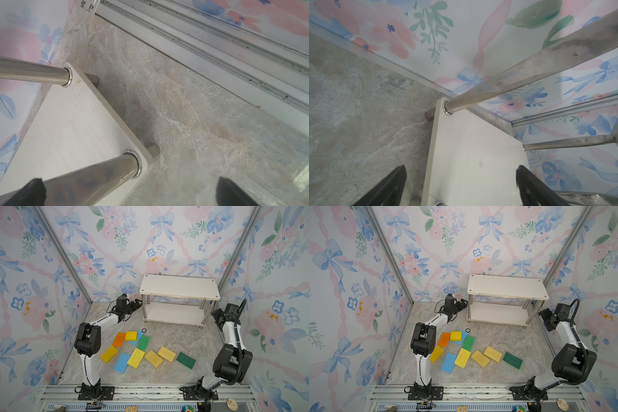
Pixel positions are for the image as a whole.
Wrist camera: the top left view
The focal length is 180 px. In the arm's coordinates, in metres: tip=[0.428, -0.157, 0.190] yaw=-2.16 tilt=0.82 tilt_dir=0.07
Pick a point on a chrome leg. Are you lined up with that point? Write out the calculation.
Chrome leg: pixel (86, 173)
Going straight down, the gripper lands at: (201, 142)
Gap right in the image ≈ -0.067 m
Gap up in the image ≈ -0.013 m
Image right, in the arm's axes = (cos(yaw), sin(yaw)) = (cos(-2.16), sin(-2.16)) = (-0.556, -0.831)
Image up, in the arm's axes = (-sin(yaw), cos(yaw)) = (0.831, -0.556)
Move = gap right * image right + gap up * image up = -0.067 * (-0.556, -0.831) + (-0.013) * (0.831, -0.556) = (0.026, 0.063) m
Goal = tip + move = (0.428, -0.157) + (0.026, 0.063) = (0.454, -0.094) m
Distance to move = sqrt(0.026^2 + 0.063^2) = 0.068 m
Lined up (within 0.02 m)? 0.068 >= 0.02, so no
